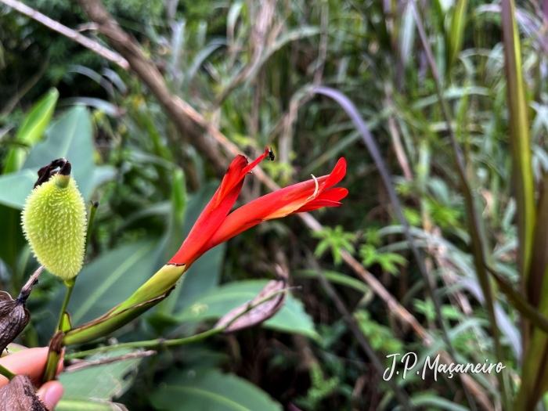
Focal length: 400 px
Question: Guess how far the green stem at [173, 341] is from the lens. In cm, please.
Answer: About 14.6 cm.

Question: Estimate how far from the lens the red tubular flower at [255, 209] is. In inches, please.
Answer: About 5.5 in.

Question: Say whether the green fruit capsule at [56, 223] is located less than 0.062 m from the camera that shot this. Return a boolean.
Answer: False

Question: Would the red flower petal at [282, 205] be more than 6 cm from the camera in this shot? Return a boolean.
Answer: True

